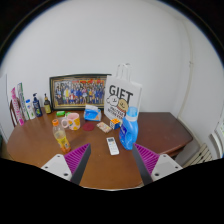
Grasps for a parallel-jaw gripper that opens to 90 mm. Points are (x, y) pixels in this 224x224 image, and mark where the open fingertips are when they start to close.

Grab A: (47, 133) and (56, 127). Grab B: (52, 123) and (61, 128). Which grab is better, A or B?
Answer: B

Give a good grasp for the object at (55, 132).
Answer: [[51, 131], [63, 123]]

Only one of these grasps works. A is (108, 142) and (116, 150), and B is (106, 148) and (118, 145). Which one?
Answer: B

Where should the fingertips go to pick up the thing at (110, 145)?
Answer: [[107, 147], [117, 145]]

